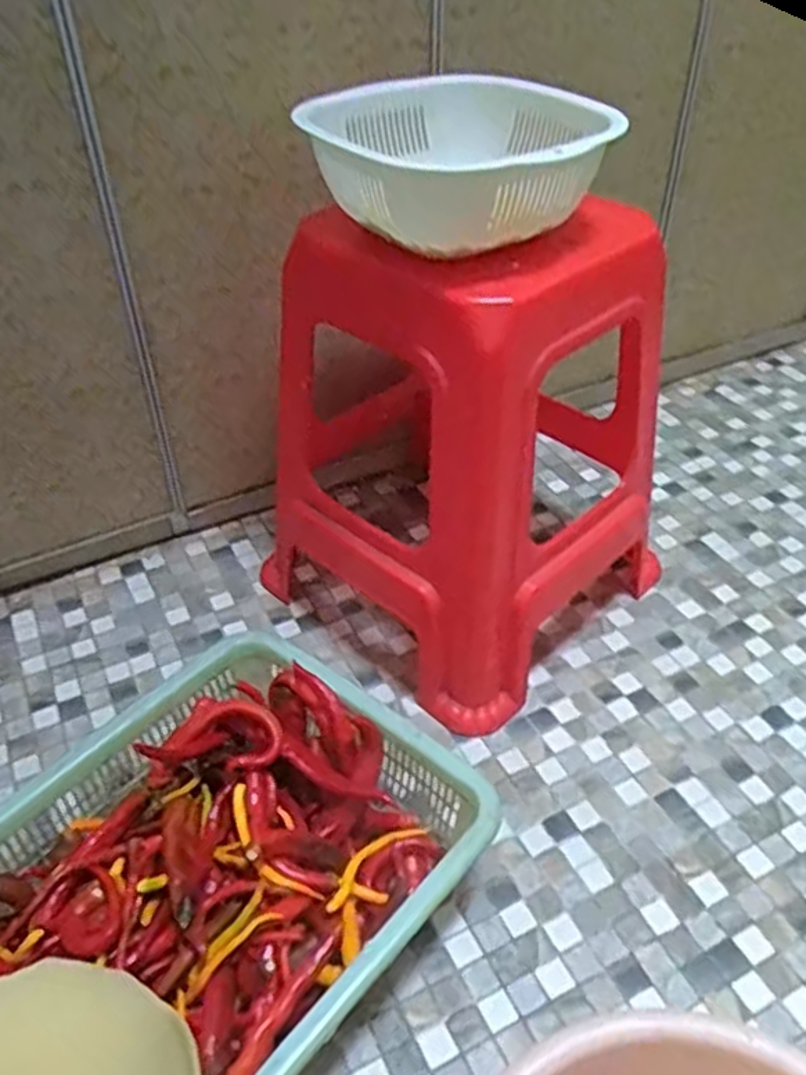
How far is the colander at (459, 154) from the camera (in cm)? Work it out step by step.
Edge pixels: (315, 160), (628, 129)
Real span ≈ 28.6 cm
Span in the image = √((628 - 315)² + (160 - 129)²) = 315 px
Focal length ≈ 850 px
Distance = focal length × real span / span in the image = 850 × 28.6 / 315 = 77.2 cm
